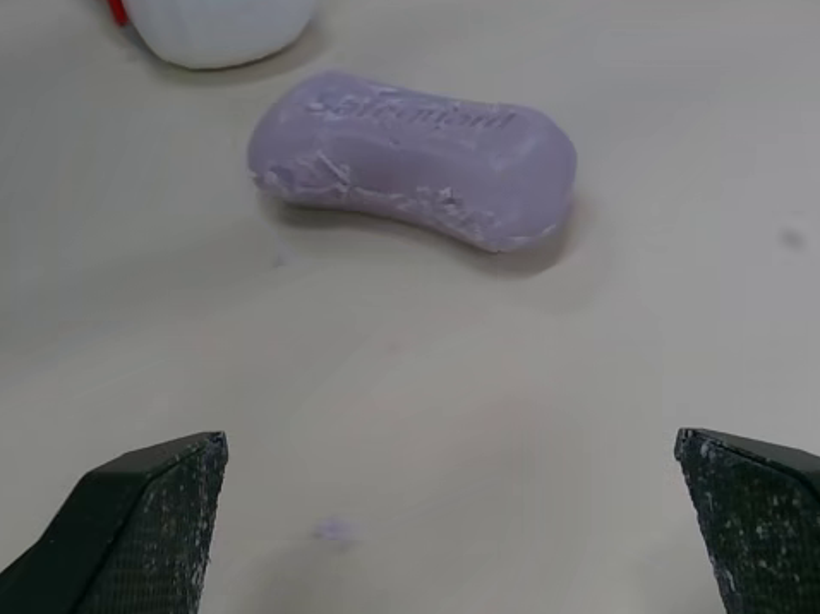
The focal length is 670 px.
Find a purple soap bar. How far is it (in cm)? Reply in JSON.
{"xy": [481, 172], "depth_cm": 15.5}
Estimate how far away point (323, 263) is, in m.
0.18
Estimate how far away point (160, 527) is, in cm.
7.6
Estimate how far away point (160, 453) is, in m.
0.09
